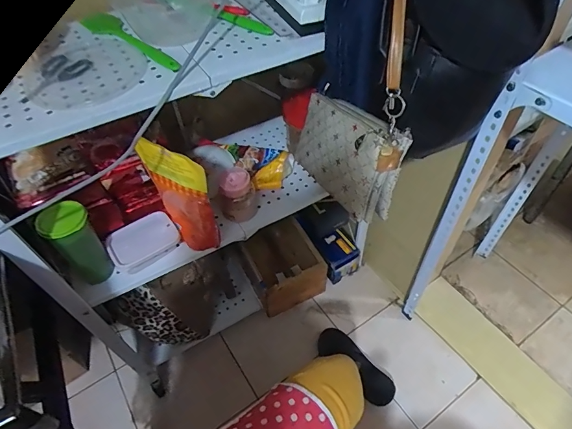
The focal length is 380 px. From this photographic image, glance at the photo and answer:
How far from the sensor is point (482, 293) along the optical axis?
122.9 cm

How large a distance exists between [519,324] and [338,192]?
93.8 cm

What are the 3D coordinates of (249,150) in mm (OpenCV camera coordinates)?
(-89, -156, 921)

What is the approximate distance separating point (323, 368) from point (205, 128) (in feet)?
2.33

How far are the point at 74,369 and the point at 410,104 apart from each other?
1151 millimetres

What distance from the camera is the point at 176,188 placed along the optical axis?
664 mm

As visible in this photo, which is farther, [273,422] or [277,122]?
[277,122]

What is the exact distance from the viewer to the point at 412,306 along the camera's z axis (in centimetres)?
113.1

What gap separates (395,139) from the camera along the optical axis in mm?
511

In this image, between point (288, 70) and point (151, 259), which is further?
point (288, 70)

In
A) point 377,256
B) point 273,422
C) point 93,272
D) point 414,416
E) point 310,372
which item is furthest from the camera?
point 377,256

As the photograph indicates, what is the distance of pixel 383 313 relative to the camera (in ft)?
3.93

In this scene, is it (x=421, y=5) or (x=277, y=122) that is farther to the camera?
(x=277, y=122)

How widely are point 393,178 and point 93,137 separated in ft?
1.59

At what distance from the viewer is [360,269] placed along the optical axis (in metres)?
1.29

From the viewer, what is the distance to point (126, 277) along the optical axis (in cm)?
74.4

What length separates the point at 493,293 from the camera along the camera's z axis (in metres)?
1.23

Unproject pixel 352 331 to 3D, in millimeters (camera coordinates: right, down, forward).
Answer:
(203, 358, 1161)

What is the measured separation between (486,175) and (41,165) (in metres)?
0.94

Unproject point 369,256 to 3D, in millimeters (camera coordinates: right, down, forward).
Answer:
(288, 145, 1301)

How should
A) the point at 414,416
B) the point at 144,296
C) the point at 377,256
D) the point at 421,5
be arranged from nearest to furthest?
the point at 421,5, the point at 144,296, the point at 414,416, the point at 377,256

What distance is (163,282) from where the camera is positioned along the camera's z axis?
2.817 feet

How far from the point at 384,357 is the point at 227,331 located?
1.546 feet
